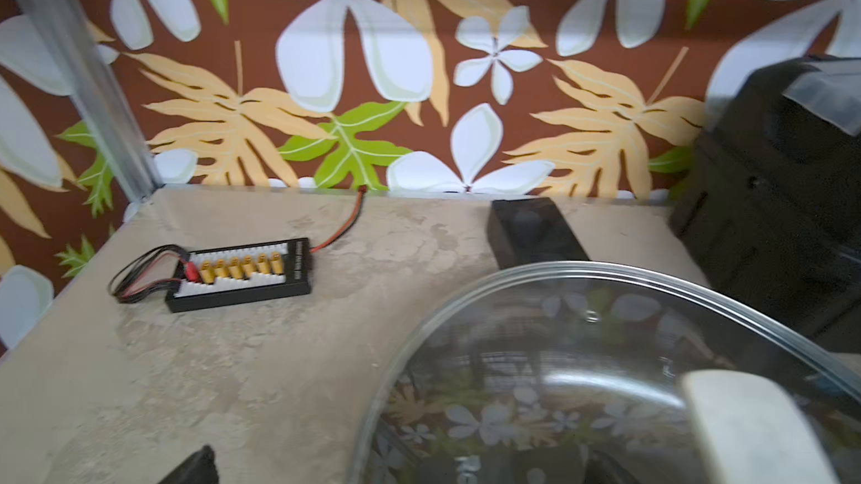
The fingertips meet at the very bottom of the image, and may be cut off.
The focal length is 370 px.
- How far forward must the end effector still travel before its fingertips draw level with the black toolbox at (x=804, y=220)? Roughly is fine.
- Roughly 20 centimeters
- Give the lateral move that would center the gripper on the black toolbox at (x=804, y=220). Roughly is fine.
- 30 centimeters right
